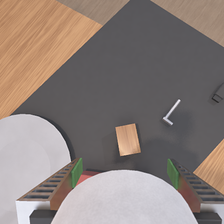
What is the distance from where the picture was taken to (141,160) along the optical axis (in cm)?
28.0

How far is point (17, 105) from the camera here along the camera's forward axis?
0.363 metres

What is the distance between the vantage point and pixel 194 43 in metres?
0.309

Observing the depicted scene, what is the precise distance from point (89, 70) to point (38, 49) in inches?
5.94

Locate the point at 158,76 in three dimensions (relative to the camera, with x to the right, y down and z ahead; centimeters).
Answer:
(9.6, -7.4, 30.9)

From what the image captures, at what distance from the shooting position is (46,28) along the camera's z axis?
1.307 feet

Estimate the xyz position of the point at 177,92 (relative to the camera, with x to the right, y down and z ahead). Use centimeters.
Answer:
(12.9, -3.8, 29.4)

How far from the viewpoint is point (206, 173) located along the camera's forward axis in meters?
0.253

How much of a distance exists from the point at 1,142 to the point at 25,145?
0.179 feet

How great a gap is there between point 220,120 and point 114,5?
54.72 inches

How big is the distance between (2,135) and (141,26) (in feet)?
1.267

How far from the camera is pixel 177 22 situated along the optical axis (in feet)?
1.076

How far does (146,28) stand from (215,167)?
12.35 inches

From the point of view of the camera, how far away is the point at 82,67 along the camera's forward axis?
13.78 inches

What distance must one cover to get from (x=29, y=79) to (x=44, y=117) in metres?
0.107

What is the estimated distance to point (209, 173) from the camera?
25.2 centimetres

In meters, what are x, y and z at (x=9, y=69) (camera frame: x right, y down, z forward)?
(-0.251, -0.105, 0.392)

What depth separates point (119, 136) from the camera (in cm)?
26.9
